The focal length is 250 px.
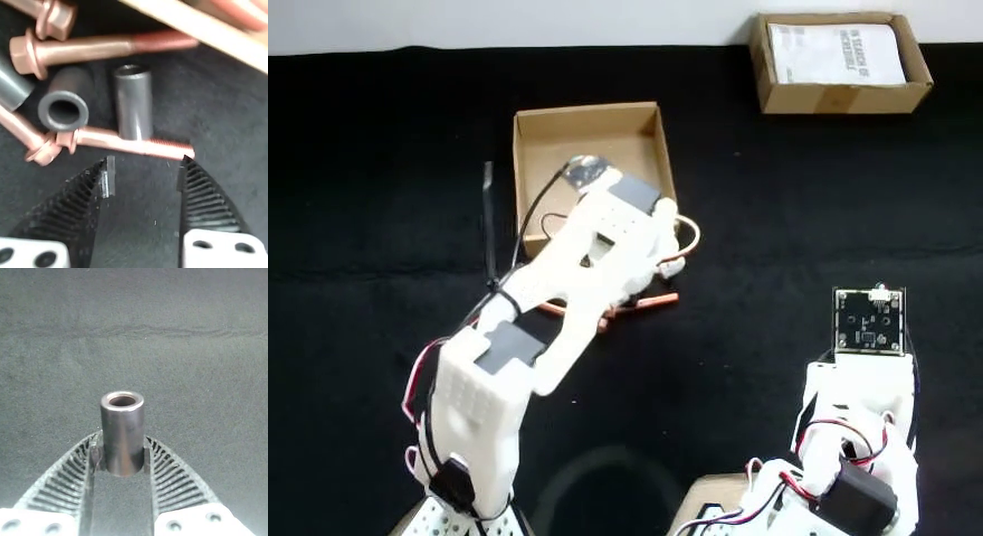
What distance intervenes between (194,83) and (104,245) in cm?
13.2

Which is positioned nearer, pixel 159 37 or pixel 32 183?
pixel 159 37

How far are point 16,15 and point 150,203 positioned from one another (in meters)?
0.13

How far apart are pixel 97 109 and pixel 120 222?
0.08 metres

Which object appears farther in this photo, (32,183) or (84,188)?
(32,183)

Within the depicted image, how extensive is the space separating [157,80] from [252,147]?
2.68 inches

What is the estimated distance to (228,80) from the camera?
13.2cm

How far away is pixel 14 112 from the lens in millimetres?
149

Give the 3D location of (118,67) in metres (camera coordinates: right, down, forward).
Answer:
(-0.009, -0.036, 0.135)

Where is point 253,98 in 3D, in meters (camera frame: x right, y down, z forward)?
(0.064, -0.019, 0.134)

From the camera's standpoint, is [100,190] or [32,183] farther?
[32,183]

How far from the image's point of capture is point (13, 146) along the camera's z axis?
0.525 feet

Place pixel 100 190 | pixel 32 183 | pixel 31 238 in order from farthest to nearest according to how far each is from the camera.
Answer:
pixel 32 183
pixel 100 190
pixel 31 238

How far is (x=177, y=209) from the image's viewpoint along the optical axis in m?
0.17

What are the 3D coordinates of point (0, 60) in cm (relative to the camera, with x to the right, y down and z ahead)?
(-7.1, -3.9, 13.6)

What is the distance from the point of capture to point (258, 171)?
152 millimetres

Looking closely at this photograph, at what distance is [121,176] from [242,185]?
7.6cm

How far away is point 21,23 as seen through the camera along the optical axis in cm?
13.2

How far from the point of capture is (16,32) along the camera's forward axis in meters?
0.13

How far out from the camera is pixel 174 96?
0.14 metres

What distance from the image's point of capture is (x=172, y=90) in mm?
138

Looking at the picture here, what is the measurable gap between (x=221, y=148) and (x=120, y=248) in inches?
4.10

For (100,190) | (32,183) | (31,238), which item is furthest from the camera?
(32,183)
